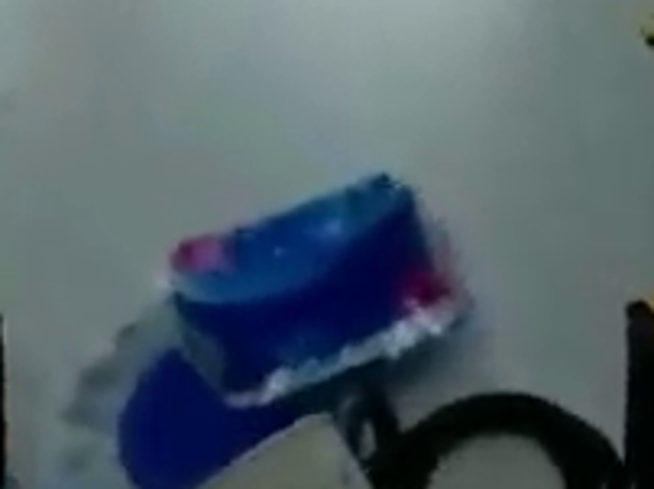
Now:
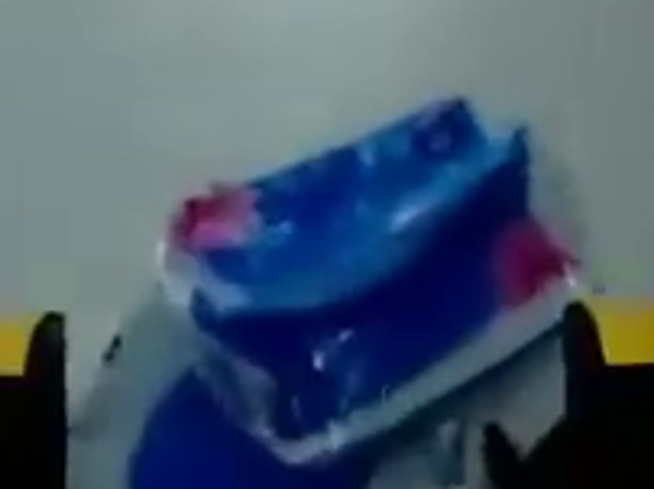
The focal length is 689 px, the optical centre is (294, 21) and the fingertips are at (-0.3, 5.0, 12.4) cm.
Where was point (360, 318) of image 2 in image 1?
[291, 311]
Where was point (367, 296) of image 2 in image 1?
[296, 295]
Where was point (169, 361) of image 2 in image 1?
[162, 340]
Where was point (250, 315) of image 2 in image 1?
[206, 305]
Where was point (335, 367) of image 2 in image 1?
[269, 343]
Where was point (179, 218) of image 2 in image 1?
[176, 251]
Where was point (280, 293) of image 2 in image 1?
[229, 291]
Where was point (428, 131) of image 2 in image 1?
[362, 192]
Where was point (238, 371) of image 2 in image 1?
[201, 344]
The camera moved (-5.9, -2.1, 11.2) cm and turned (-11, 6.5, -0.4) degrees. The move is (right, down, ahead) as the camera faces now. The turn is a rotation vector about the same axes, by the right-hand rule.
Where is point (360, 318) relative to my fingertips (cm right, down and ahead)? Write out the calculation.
In image 1: (291, 311)
Lens distortion: noticeable, but triangulation still works here
Without the rotation = (291, 311) rotated by (11, -6.5, 0.4) degrees = (213, 166)
Parallax in y = 166 - 318 = -152 px
Pixels from centre = 166 - 21 = 145 px
Depth = (focal length * move down - pixels from centre * move ahead) / parallax = (689 * (-2.1) - 145 * 11.2) / (-152) = (-1446.9 - 1624) / (-152) = -3070.9 / (-152) = 20.2 cm
Right of the camera ~ 2.1 cm
Down from the camera ~ 9.4 cm
Offset = (right, down, depth) - fingertips = (2.1, 9.4, 20.2) - (-0.3, 5.0, 12.4) = (2.4, 4.4, 7.8) cm
Between the fingers? no
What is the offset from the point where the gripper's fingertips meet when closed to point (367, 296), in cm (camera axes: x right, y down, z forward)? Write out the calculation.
In image 1: (296, 295)
Lens distortion: noticeable, but triangulation still works here
Without the rotation = (296, 295) rotated by (11, -6.5, 0.4) degrees = (218, 152)
Parallax in x = 218 - 367 = -149 px
Pixels from centre = 218 - 294 = -76 px
Depth = (focal length * move right - pixels from centre * move ahead) / parallax = (689 * (-5.9) - (-76) * 11.2) / (-149) = (-4065.1 - (-851.2)) / (-149) = -3213.9 / (-149) = 21.6 cm
Right of the camera ~ 2.4 cm
Down from the camera ~ 9.2 cm
Offset = (right, down, depth) - fingertips = (2.4, 9.2, 21.6) - (-0.3, 5.0, 12.4) = (2.7, 4.2, 9.2) cm
Between the fingers? no
